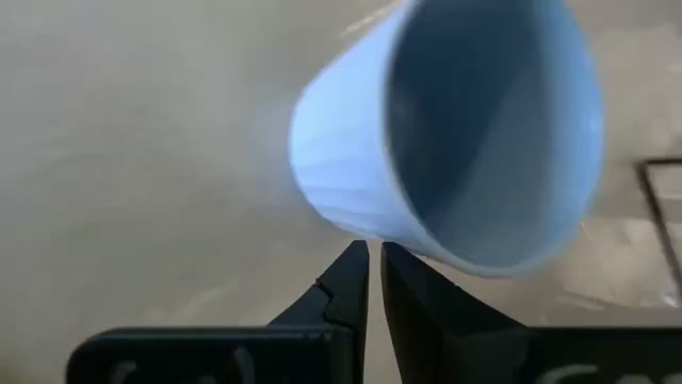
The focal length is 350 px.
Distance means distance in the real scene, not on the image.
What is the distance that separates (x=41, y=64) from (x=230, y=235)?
103mm

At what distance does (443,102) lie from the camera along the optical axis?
0.547 ft

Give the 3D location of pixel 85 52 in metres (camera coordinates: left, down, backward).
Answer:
(0.110, -0.060, -0.145)

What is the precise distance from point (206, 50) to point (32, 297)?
128 millimetres

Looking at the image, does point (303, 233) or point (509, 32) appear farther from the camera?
point (303, 233)

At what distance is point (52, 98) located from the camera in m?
0.140

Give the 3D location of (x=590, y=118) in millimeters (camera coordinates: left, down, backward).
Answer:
(-93, -29, -129)

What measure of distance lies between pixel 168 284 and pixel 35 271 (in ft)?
0.161

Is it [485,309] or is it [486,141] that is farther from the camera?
[486,141]

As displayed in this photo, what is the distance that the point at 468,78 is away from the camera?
151 mm

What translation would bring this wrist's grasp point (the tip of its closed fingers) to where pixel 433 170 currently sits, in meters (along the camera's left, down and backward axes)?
(-0.036, -0.032, -0.067)

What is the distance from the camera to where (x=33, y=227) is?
13.7cm

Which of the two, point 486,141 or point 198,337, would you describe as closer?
point 198,337

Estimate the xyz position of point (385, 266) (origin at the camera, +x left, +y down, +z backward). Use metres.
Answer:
(-0.011, 0.019, -0.091)

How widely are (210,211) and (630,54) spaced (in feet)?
1.227

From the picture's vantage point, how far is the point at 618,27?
30.0 centimetres

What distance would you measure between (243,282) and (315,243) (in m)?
0.042

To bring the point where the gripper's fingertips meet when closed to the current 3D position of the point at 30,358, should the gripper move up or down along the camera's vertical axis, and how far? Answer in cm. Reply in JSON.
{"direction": "down", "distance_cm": 4.5}

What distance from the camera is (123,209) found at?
0.150m

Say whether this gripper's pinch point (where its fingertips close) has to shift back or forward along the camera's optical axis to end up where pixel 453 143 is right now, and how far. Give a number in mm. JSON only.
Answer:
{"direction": "forward", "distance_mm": 60}

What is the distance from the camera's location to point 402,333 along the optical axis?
0.257 feet

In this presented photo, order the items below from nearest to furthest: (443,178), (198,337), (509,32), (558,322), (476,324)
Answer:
(198,337) → (476,324) → (509,32) → (443,178) → (558,322)

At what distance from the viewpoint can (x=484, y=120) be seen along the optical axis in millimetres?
154

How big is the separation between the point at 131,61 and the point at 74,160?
49 millimetres

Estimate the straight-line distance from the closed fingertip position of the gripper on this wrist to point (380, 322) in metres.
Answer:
0.109

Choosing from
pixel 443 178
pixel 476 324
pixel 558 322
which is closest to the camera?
pixel 476 324

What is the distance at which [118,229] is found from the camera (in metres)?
0.150
